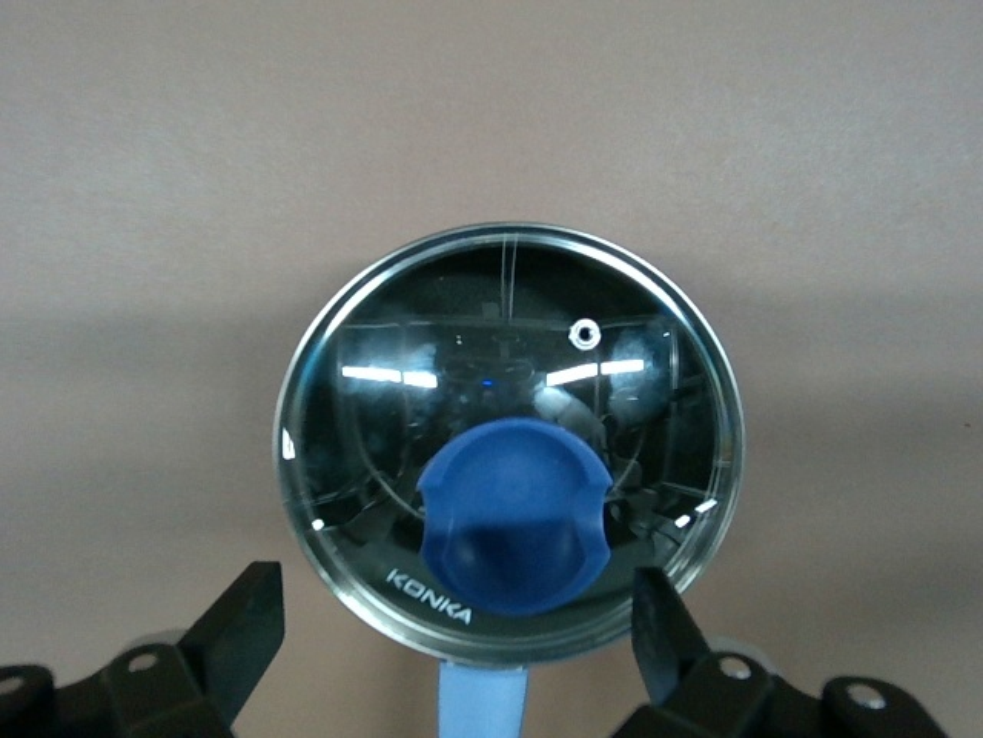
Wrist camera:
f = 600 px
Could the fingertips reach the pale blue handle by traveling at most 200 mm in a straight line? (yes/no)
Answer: Yes
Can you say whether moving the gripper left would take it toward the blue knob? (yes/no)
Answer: No
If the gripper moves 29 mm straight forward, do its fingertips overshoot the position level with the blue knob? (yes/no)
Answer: Yes
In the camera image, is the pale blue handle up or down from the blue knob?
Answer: Down
